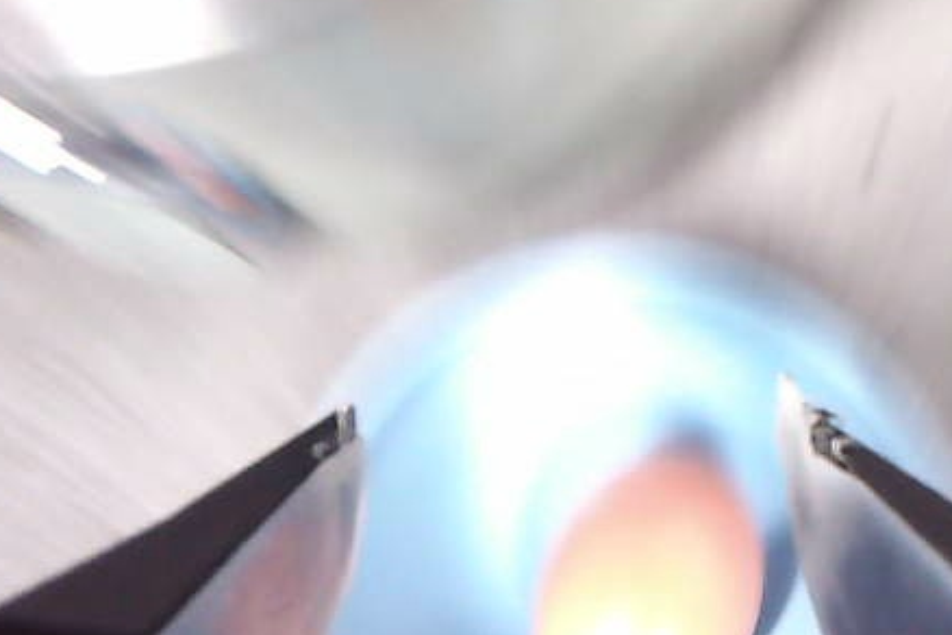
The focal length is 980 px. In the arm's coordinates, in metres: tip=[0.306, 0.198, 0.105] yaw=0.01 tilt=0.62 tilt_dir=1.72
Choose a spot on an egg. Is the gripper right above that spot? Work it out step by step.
Egg: at (648, 583)
Going straight down, the gripper lands at: (603, 447)
Error right in the image ~ 0.009 m
Error up in the image ~ -0.024 m
Image right, in the arm's axes = (cos(yaw), sin(yaw)) = (cos(0.01), sin(0.01)) = (1.000, 0.010)
Image up, in the arm's axes = (-sin(yaw), cos(yaw)) = (-0.010, 1.000)
Move = error right * image right + error up * image up = 0.009 * (1.000, 0.010) + (-0.024) * (-0.010, 1.000) = (0.009, -0.024) m
Goal = tip + move = (0.306, 0.198) + (0.009, -0.024) = (0.315, 0.174) m
Distance to move = sqrt(0.009**2 + (-0.024)**2) = 0.026 m
Lined up (within 0.02 m)? 0.026 >= 0.02, so no
